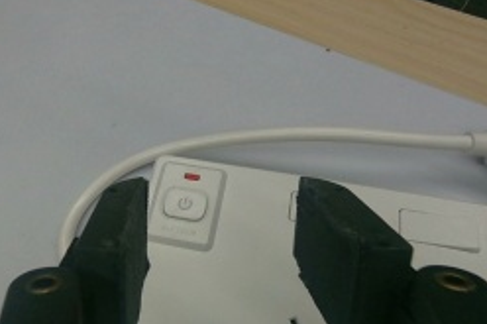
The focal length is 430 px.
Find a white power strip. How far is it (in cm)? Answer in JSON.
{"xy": [226, 295], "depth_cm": 16.3}
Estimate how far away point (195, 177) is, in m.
0.186
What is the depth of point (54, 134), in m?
0.237
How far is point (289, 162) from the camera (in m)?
0.219
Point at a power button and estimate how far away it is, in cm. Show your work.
Position in the image: (185, 201)
Edge pixels: (166, 200), (206, 208)
Size in pixels = sqrt((206 - 166)^2 + (208 - 200)^2) = 41 px
Actual size: about 1.7 cm
Distance from the camera = focal length * actual size / size in pixels = 430 * 1.7 / 41 = 17.8 cm
